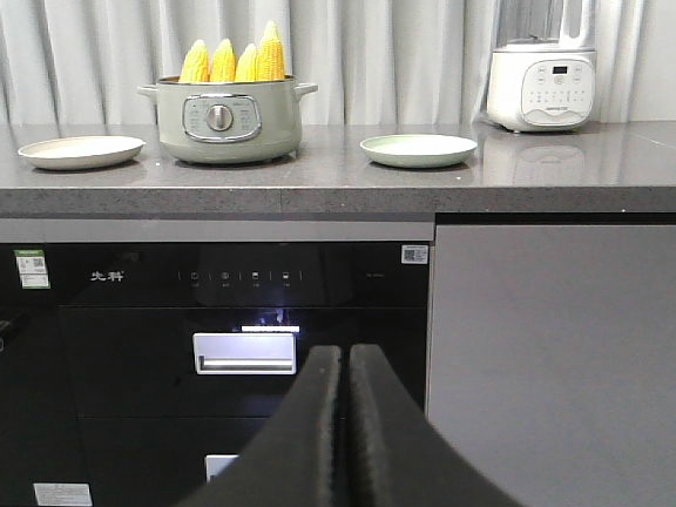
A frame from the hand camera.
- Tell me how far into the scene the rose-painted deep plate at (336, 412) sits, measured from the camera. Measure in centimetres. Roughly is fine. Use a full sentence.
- The camera can't see the rose-painted deep plate from here.
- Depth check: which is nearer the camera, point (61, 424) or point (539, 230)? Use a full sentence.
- The nearer to the camera, of point (61, 424) and point (539, 230), is point (539, 230).
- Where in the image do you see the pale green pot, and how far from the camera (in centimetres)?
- (227, 122), 90 cm
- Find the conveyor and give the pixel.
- The camera can't see the conveyor from here.
